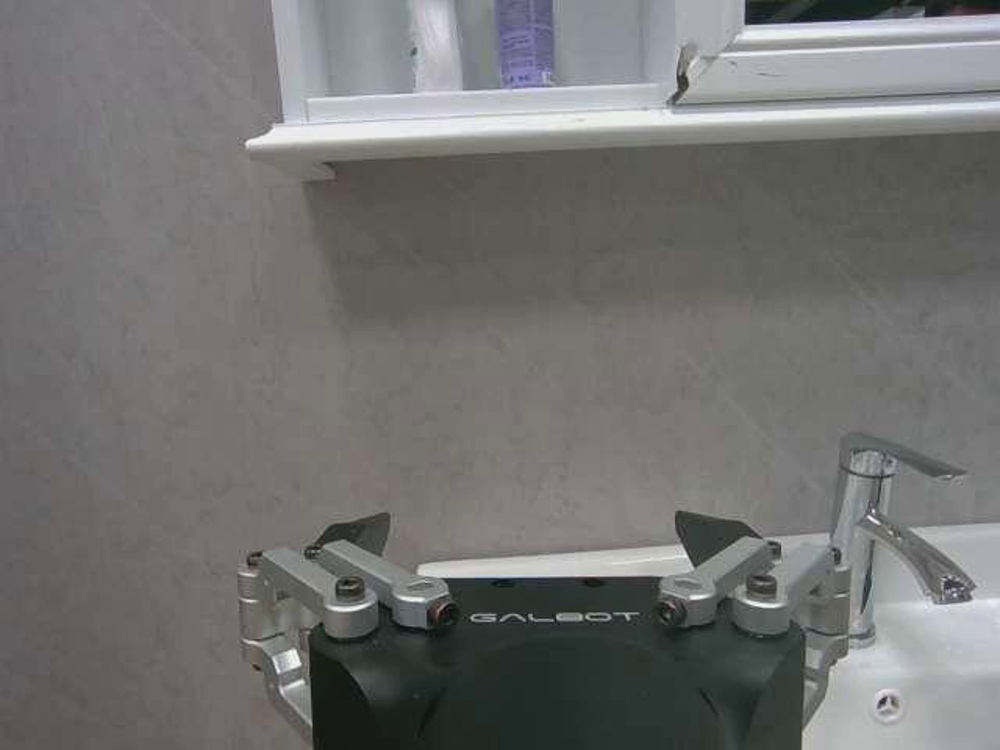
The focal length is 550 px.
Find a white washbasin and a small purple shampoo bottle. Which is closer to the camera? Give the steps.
White washbasin: at (914, 691), depth ~ 45.4 cm
Small purple shampoo bottle: at (525, 35), depth ~ 40.2 cm
Depths: 40.2 < 45.4
Closer: small purple shampoo bottle
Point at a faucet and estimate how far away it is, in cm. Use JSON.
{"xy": [869, 460], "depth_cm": 44.6}
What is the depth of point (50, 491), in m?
0.508
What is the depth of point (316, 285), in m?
0.484
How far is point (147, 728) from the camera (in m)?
0.556
